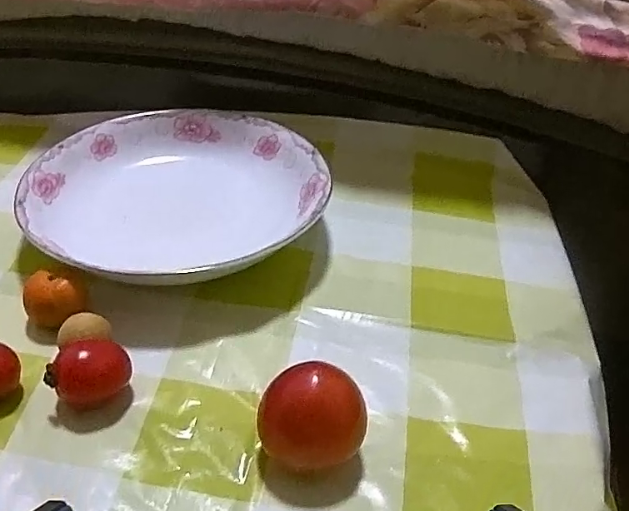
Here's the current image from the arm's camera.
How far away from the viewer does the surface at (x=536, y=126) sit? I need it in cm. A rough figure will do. 42 centimetres, roughly.
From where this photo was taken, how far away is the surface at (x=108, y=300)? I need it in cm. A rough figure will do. 31 centimetres from the camera.
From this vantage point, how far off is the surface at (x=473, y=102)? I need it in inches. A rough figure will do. The camera is 17 inches from the surface at (x=473, y=102).
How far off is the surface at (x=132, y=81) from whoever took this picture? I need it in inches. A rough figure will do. Roughly 18 inches from the viewpoint.
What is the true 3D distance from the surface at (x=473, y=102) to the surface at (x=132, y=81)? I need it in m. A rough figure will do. About 0.25 metres.
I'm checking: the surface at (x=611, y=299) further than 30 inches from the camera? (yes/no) no
